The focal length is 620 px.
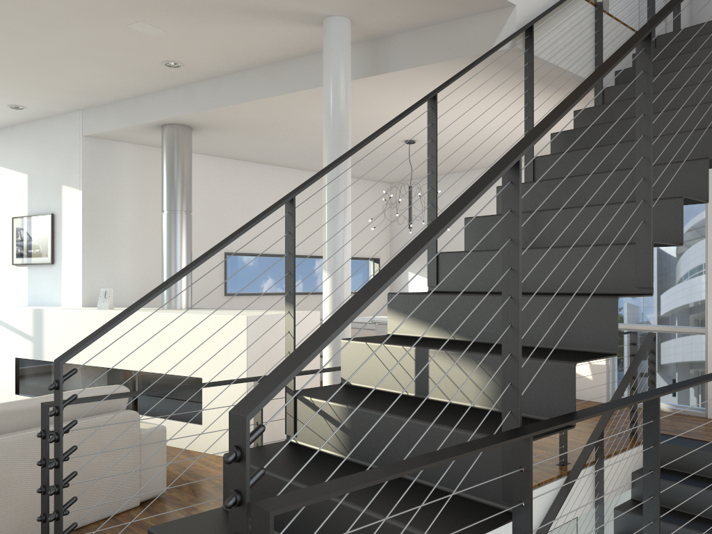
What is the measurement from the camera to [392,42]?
3.40 meters

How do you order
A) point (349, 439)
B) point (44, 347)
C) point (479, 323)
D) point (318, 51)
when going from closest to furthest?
point (349, 439) → point (479, 323) → point (318, 51) → point (44, 347)

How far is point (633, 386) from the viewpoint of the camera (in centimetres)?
415

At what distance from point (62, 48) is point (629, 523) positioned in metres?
4.37

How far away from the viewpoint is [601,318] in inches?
70.5

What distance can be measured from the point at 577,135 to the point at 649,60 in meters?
1.25

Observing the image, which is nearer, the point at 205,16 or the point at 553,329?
the point at 553,329

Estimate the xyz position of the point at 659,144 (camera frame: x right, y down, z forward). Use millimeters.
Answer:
(1288, -587, 2617)

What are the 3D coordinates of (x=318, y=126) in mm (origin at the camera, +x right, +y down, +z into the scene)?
(-277, -1163, 4589)

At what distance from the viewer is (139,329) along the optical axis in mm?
4062

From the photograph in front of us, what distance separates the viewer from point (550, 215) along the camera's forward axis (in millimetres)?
2453

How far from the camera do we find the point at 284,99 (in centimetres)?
391

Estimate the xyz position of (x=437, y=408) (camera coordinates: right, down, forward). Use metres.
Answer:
(0.24, 0.37, 1.82)

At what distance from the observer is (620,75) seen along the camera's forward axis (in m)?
3.73

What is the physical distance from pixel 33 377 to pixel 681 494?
4573mm

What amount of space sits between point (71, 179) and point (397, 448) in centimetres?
421

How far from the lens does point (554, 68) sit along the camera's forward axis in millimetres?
3342

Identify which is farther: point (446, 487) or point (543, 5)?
point (543, 5)

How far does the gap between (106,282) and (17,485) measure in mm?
2841

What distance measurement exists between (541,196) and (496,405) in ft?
4.28

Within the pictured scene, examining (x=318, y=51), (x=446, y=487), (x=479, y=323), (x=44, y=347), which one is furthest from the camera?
(x=44, y=347)

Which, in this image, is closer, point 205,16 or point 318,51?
point 205,16

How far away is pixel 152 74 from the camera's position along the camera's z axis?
13.2 ft
